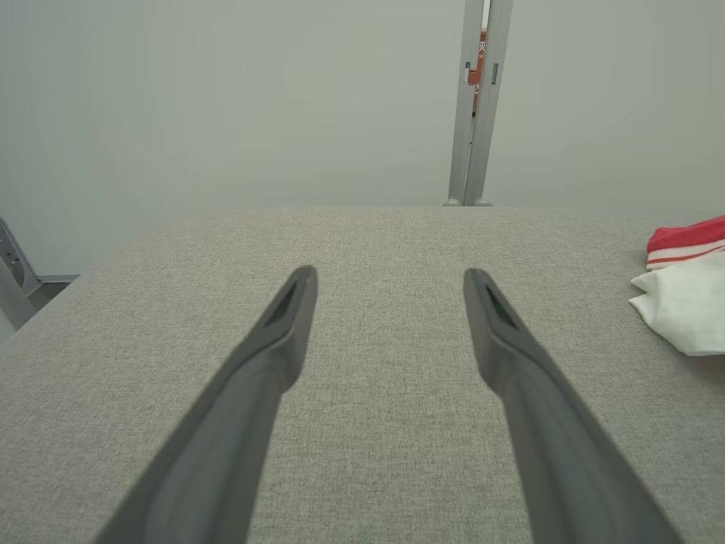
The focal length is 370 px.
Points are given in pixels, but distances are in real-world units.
Between point (492, 378) and point (590, 391), the distance is 17.4 centimetres.
In this image, the depth of point (492, 378) is roughly 8.3 centimetres.
Along the camera's viewing axis, point (296, 355) is 8.7 centimetres out.
Of point (590, 391) and point (38, 122), the camera is closer to point (590, 391).
